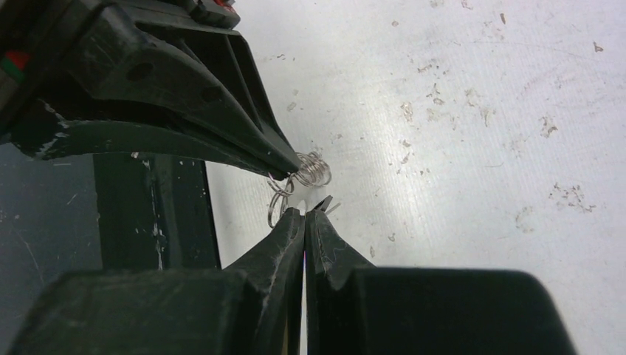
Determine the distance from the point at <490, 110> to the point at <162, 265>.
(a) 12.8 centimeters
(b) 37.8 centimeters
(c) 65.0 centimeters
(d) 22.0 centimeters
(b) 37.8 centimeters
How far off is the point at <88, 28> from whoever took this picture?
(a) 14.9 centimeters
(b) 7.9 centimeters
(b) 7.9 centimeters
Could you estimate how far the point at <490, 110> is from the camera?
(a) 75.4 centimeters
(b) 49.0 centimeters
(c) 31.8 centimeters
(c) 31.8 centimeters
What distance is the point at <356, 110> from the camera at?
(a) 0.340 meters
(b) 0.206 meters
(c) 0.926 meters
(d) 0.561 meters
(a) 0.340 meters
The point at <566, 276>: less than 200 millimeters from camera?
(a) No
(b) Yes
(a) No
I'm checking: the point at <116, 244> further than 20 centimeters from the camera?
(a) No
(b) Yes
(b) Yes
